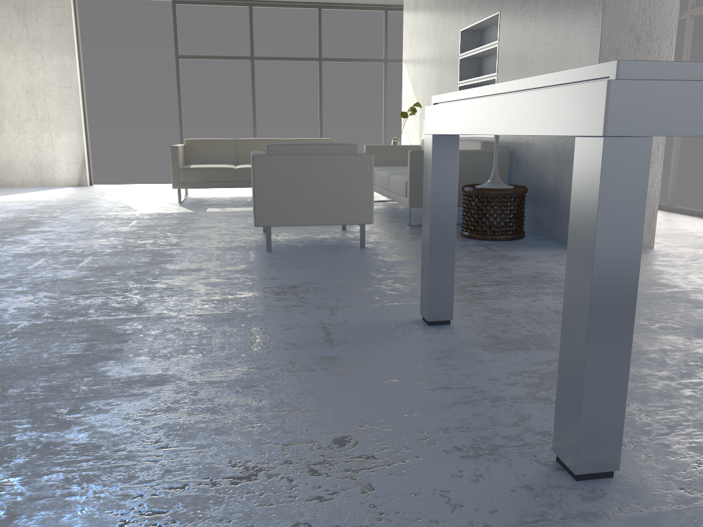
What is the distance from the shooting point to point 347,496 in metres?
1.24

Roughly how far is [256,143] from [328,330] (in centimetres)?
502

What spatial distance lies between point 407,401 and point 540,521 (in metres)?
0.57

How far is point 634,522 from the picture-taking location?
1155 millimetres

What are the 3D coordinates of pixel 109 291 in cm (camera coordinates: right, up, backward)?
(-112, -13, -283)

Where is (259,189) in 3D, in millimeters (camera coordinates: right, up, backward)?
(-555, 451, -3687)

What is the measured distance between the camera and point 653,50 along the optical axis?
360 centimetres

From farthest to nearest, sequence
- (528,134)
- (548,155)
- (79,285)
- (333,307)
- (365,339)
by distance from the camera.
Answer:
(548,155) > (79,285) > (333,307) > (365,339) > (528,134)

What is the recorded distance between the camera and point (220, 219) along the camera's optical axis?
16.9 feet

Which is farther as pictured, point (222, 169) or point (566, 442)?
point (222, 169)

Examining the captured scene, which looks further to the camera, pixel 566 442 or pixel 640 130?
pixel 566 442

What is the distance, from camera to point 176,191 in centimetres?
769

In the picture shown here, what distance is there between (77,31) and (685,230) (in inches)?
300

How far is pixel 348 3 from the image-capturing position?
28.1 feet

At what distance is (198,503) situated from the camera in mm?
1217

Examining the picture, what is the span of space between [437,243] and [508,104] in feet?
2.61

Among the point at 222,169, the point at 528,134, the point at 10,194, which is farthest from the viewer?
the point at 10,194

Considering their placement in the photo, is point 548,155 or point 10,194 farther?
point 10,194

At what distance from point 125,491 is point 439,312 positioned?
4.46 ft

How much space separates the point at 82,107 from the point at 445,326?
296 inches

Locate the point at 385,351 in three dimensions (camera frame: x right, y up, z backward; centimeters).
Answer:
(11, -30, -206)

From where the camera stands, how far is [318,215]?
3779 millimetres

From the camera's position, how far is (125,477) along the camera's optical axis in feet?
4.29
